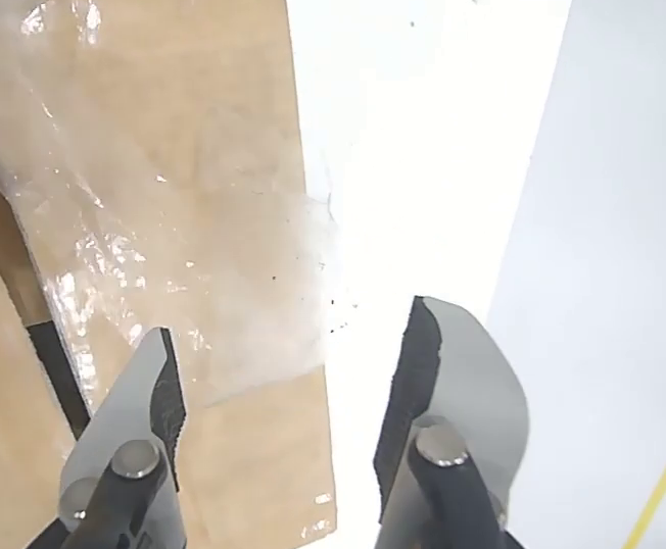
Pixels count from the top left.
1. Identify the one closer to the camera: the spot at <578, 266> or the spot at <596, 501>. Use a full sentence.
The spot at <578, 266> and the spot at <596, 501> differ in depth, and the closer of them is the spot at <578, 266>.
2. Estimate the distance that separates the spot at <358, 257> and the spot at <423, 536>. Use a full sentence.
Taking depth into account, the spot at <358, 257> and the spot at <423, 536> are 1.2 feet apart.
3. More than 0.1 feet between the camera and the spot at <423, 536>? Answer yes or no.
yes
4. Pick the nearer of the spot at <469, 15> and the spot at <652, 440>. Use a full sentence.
Comparing how far the spot at <469, 15> and the spot at <652, 440> are from the camera, the nearer is the spot at <469, 15>.
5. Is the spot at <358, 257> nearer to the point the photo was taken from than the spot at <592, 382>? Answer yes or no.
yes
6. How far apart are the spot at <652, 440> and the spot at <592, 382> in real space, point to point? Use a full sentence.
A string stretched from the spot at <652, 440> to the spot at <592, 382> would measure 1.8 feet.
